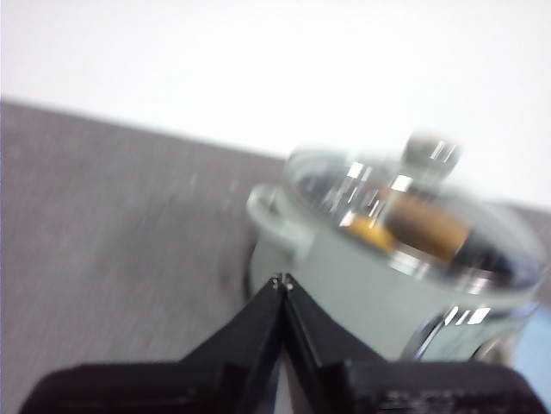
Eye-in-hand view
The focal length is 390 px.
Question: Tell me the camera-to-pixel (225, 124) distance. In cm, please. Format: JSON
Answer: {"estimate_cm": 81.3}

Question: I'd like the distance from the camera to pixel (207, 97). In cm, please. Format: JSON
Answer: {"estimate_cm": 77.9}

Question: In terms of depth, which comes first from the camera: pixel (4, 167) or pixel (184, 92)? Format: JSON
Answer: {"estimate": "pixel (4, 167)"}

